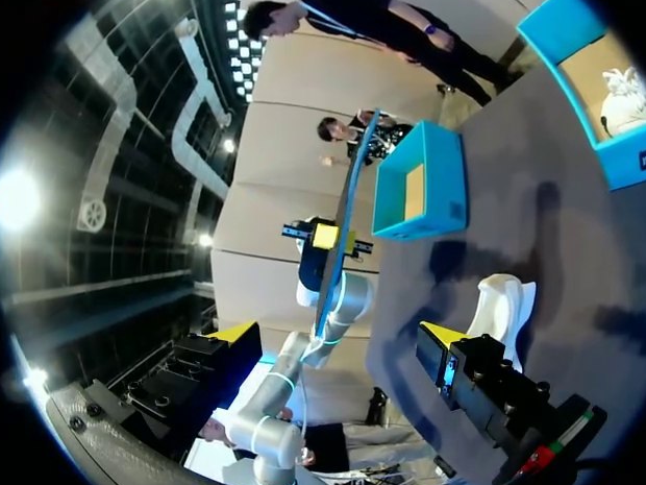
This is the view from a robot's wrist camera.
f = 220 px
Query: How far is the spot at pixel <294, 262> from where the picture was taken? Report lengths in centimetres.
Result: ~175 centimeters
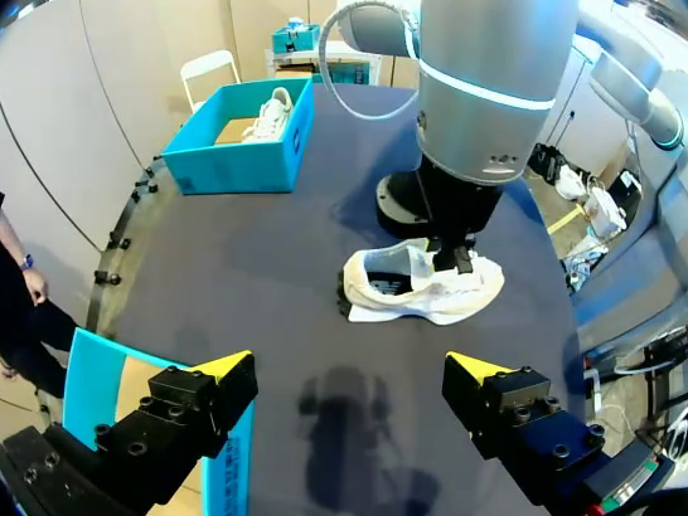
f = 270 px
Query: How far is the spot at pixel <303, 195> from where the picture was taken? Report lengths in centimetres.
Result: ~57 centimeters
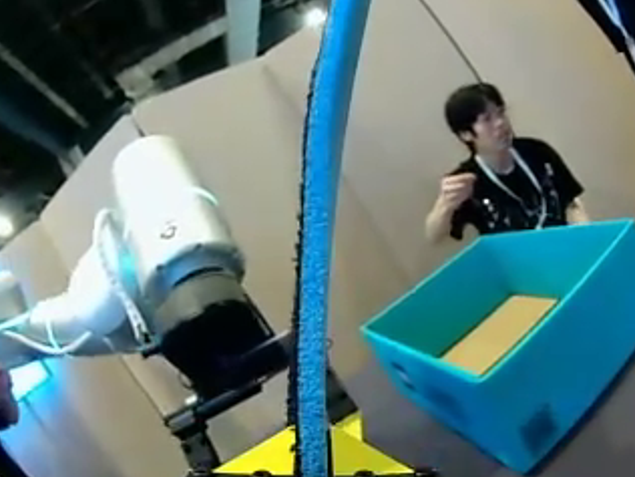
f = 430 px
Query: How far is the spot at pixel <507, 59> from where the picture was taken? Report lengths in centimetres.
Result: ~172 centimeters
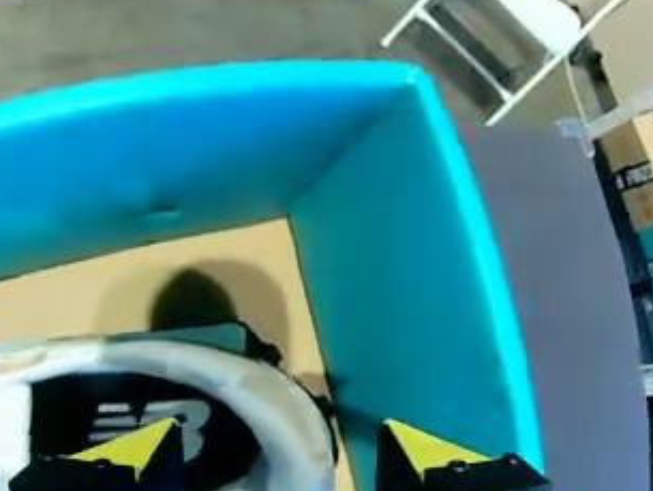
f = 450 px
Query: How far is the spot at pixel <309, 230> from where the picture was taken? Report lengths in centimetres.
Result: ~22 centimeters
